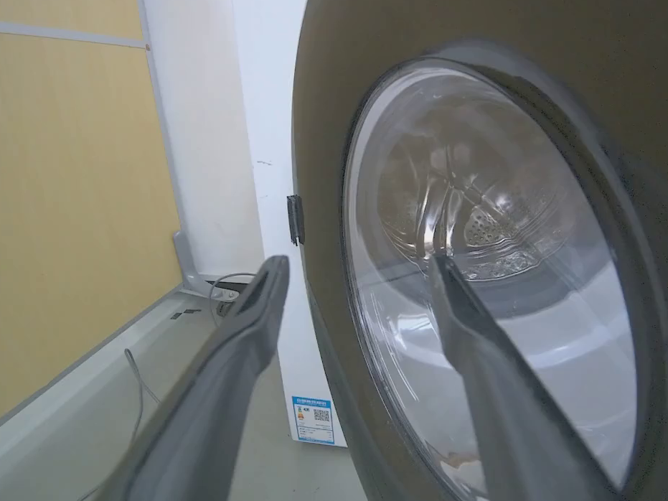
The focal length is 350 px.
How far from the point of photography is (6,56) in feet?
2.066

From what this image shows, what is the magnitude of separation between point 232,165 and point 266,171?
0.638 metres

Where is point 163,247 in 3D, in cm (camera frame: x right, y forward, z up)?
(-50.4, 107.5, 0.9)

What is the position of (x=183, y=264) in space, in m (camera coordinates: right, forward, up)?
(-0.477, 1.151, -0.045)

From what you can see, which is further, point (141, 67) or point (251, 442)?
point (141, 67)

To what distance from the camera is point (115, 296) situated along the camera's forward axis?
934 mm

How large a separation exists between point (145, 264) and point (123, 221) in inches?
5.62

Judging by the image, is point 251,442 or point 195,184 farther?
point 195,184

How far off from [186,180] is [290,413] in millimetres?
772

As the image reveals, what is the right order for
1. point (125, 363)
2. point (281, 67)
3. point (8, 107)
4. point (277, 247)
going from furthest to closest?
1. point (125, 363)
2. point (8, 107)
3. point (277, 247)
4. point (281, 67)

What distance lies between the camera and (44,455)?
28.22 inches

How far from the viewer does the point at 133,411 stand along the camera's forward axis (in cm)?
80.5

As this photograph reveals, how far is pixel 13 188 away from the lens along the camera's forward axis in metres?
0.678

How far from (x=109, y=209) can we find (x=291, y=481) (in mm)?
742

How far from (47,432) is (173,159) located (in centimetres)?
73.2

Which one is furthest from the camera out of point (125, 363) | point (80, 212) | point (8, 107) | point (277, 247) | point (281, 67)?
point (125, 363)

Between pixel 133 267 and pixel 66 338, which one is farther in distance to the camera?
pixel 133 267

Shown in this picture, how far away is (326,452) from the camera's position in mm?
652

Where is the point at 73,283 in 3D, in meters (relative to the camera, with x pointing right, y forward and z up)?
(-0.585, 0.823, -0.075)

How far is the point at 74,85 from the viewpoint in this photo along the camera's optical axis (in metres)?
0.759

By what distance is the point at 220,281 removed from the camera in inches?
47.28

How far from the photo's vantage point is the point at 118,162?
893 mm

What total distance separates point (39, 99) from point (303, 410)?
77.7 centimetres
